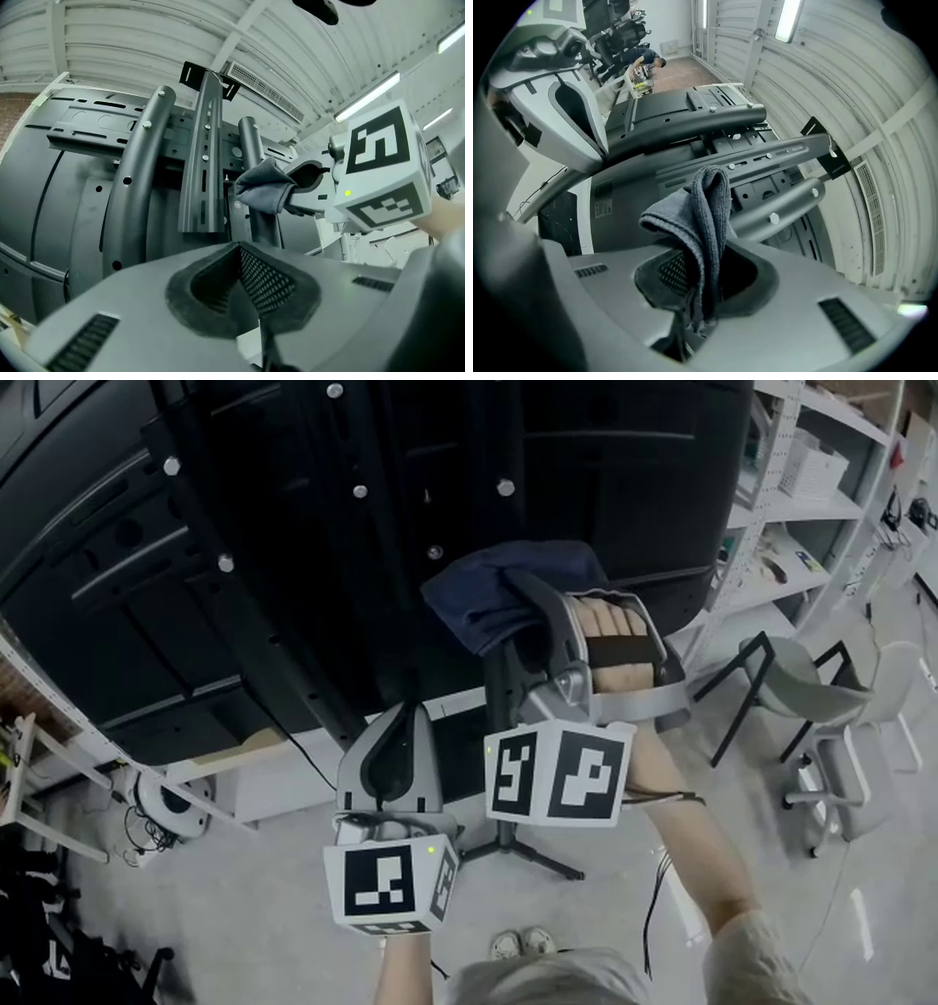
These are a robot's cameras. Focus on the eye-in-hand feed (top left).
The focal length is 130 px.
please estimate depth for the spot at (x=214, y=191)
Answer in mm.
227 mm
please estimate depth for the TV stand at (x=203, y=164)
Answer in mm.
238 mm
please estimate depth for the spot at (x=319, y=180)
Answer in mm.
140 mm
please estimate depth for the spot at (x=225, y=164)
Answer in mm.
268 mm
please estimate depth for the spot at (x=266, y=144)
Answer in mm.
375 mm
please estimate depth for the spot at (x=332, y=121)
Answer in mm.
1619 mm
